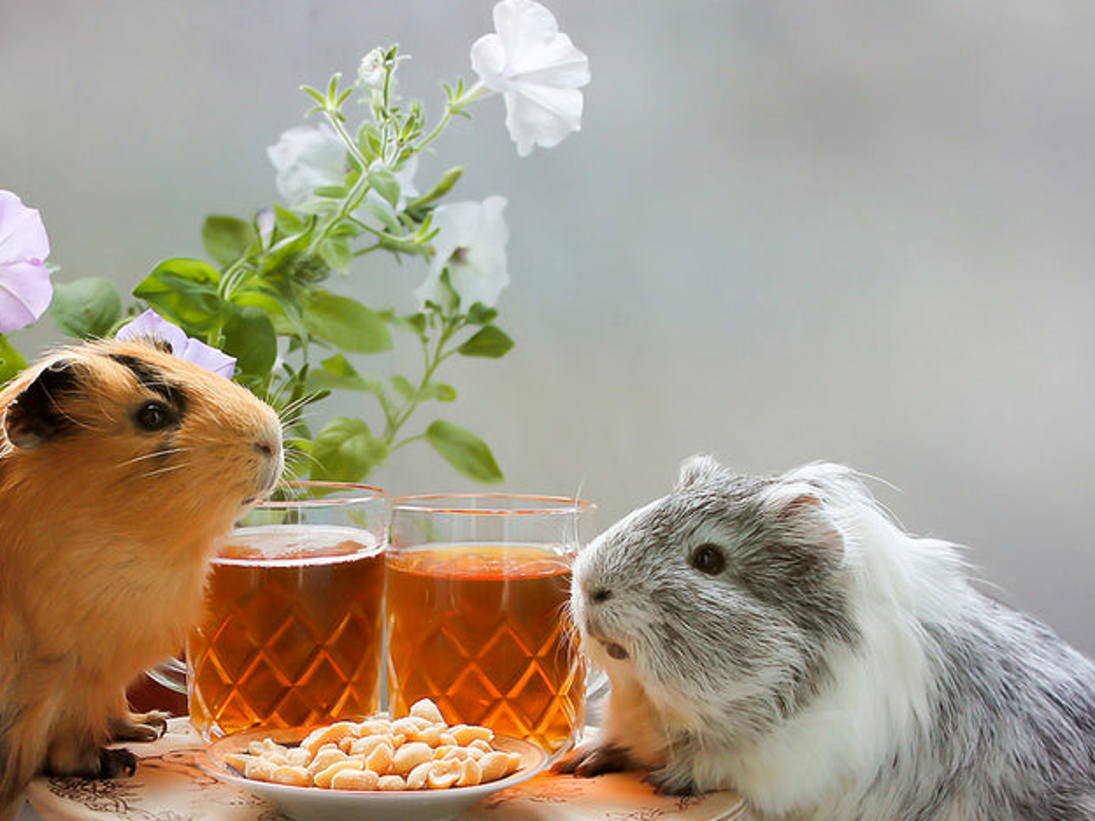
1. Estimate the distance between the camera and the white bowl @ (x=365, y=802).
764 millimetres
2. Distance of the bowl of peanuts @ (x=376, y=771) relative to the glass of tea @ (x=488, y=611)?
88 millimetres
3. Compared to 40 millimetres, is the glass of tea @ (x=488, y=611) wider?
Yes
